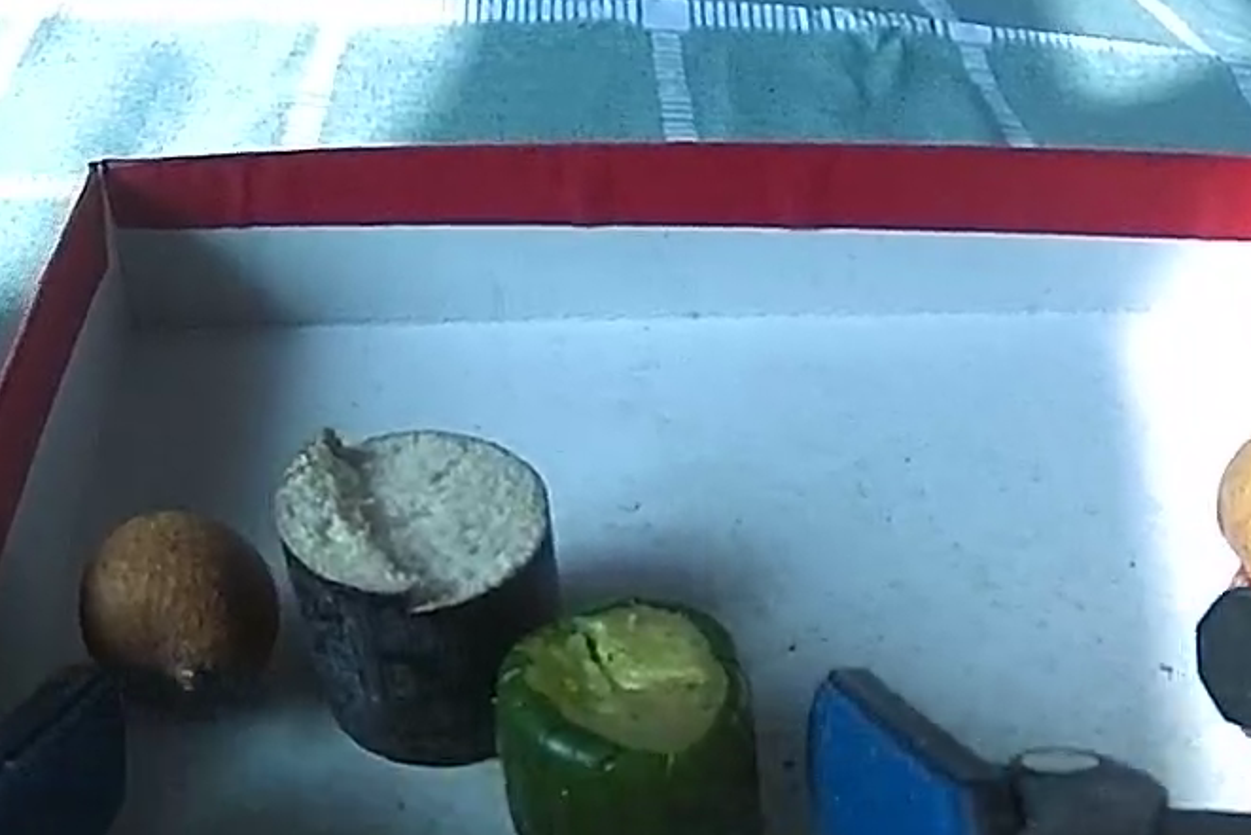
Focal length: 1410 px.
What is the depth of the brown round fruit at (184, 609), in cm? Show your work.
True size ~ 2.8 cm
Opposite edges: (95, 550), (271, 667)
Size in pixels = sqrt((271 - 95)**2 + (667 - 550)**2) = 211 px
Depth = focal length * true size / size in pixels = 1410 * 2.8 / 211 = 18.7 cm
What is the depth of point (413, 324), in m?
0.260
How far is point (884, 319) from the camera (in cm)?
26.2
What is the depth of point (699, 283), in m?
0.260
